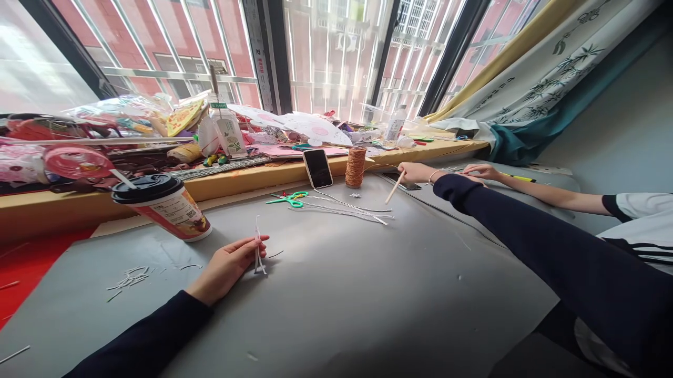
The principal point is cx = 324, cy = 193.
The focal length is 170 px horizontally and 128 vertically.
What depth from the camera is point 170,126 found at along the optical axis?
644 millimetres

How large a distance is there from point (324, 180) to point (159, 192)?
414 millimetres

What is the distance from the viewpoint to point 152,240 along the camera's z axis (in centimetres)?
38.6

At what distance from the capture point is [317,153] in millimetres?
541

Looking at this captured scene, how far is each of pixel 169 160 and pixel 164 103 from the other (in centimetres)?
50.7

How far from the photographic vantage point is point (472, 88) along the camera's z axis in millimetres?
1053

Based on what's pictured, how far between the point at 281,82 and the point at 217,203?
2.867ft

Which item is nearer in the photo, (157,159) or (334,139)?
(157,159)

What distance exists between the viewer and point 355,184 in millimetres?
560

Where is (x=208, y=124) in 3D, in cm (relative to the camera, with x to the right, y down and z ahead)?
(-36.2, -28.6, 52.0)

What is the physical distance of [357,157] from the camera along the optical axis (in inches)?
19.40

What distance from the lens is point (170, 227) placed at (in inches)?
12.54

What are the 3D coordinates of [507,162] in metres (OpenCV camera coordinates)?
(1.216, -0.270, 1.099)

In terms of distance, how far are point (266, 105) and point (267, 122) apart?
1.232ft

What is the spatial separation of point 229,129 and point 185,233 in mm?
425

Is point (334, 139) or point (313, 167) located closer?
point (313, 167)

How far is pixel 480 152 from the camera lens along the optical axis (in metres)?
1.101

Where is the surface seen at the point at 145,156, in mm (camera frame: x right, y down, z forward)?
(-556, -149, 518)

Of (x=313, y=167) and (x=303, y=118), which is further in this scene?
(x=303, y=118)

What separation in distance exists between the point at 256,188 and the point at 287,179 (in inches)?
4.33

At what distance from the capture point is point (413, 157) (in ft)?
2.471
